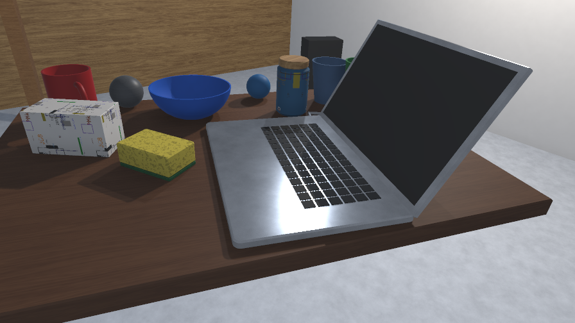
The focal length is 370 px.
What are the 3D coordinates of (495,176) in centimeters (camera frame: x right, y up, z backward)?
(33.8, -2.5, -60.0)

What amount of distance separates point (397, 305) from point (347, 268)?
0.253 metres

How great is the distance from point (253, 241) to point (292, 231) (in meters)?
0.048

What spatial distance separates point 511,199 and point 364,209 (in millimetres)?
236

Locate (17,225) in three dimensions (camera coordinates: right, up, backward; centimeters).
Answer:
(-32.4, -7.6, -44.1)

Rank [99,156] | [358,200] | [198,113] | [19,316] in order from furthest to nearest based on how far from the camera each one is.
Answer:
1. [198,113]
2. [99,156]
3. [358,200]
4. [19,316]

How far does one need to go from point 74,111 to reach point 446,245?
5.508 feet

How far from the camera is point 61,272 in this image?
1.248 feet

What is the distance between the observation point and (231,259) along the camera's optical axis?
409 millimetres

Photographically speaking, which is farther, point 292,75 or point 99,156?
point 292,75

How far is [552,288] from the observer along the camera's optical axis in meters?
1.548

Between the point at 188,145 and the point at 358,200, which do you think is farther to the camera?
the point at 188,145

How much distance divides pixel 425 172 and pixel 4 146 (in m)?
0.662

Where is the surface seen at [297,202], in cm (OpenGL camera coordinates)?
(1.3, -5.4, -48.9)

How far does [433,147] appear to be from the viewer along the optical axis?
1.595 feet

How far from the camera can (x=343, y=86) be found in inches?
28.54

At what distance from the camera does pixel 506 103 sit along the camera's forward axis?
0.427m

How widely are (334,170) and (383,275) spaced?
3.791 ft

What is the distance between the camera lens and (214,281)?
0.401m

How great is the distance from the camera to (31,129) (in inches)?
22.54

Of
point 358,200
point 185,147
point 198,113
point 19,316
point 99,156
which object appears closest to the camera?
point 19,316

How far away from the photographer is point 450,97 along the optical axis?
491 mm
